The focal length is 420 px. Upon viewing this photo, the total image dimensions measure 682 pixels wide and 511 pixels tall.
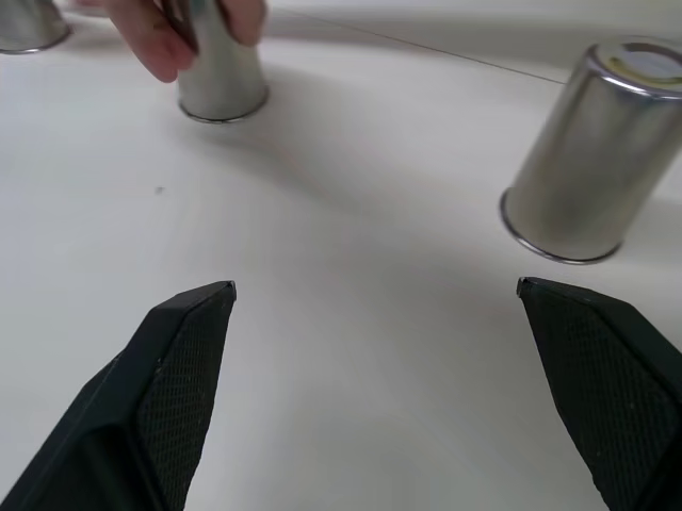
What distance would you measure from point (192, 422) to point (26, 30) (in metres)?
0.371

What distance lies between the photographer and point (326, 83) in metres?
0.294

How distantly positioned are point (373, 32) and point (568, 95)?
0.734 feet

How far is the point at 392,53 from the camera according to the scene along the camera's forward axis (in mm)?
324

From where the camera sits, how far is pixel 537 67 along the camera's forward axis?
12.44 inches

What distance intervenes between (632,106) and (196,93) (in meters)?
0.219

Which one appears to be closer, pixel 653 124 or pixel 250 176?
pixel 653 124

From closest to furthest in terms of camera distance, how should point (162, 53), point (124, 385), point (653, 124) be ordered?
1. point (124, 385)
2. point (653, 124)
3. point (162, 53)

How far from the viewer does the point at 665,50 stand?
160 millimetres

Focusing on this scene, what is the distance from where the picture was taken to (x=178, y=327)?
71 mm

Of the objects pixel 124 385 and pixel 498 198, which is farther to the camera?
pixel 498 198

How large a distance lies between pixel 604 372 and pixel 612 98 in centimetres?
12.4

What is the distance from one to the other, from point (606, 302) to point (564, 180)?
0.395ft

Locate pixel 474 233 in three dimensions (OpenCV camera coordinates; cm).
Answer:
(7.1, -1.1, 21.3)

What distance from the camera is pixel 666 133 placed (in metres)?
0.153

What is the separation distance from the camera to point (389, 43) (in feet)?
1.095

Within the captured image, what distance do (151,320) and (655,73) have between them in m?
0.184

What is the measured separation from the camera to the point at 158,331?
0.071m

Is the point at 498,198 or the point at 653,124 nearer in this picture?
the point at 653,124

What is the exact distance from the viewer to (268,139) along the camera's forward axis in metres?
0.254

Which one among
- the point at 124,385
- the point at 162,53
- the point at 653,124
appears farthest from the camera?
the point at 162,53

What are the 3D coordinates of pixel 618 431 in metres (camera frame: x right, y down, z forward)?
(0.046, 0.029, 0.067)

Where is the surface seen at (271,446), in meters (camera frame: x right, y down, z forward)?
(-0.018, 0.054, 0.119)
